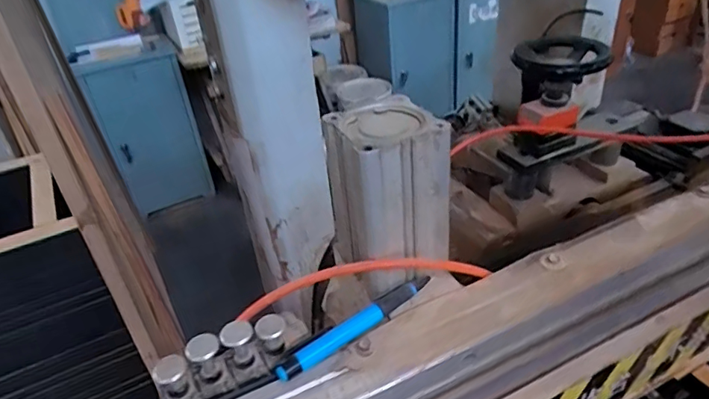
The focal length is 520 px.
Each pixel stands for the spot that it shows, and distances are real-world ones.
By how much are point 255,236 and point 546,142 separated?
0.57 metres

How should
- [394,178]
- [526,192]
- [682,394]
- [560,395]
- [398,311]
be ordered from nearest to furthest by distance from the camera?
[394,178] → [398,311] → [560,395] → [682,394] → [526,192]

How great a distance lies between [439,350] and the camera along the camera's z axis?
339 millimetres

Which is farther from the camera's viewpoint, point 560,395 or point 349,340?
point 560,395

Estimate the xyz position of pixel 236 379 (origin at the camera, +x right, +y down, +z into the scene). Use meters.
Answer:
(-0.074, 0.113, 0.324)

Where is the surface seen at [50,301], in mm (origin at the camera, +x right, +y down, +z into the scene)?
(-356, 119, 605)

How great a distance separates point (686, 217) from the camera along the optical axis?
1.417ft

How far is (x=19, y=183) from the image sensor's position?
27.08 inches

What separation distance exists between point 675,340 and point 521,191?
31.8 cm

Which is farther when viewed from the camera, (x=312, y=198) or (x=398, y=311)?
(x=312, y=198)

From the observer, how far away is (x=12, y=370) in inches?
24.69

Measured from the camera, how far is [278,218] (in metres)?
0.97

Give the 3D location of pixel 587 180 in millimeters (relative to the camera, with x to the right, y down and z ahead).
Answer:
(374, -31, 829)

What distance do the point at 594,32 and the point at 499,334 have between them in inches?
37.21

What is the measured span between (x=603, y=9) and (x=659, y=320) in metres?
0.78

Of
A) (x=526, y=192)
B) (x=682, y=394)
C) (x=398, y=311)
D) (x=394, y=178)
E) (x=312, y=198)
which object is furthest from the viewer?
(x=312, y=198)

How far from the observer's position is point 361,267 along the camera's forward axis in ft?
1.13

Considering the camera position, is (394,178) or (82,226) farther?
(82,226)

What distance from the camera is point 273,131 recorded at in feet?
2.80

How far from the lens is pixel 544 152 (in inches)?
28.40

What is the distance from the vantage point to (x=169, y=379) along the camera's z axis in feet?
0.99

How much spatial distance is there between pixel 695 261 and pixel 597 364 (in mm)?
125
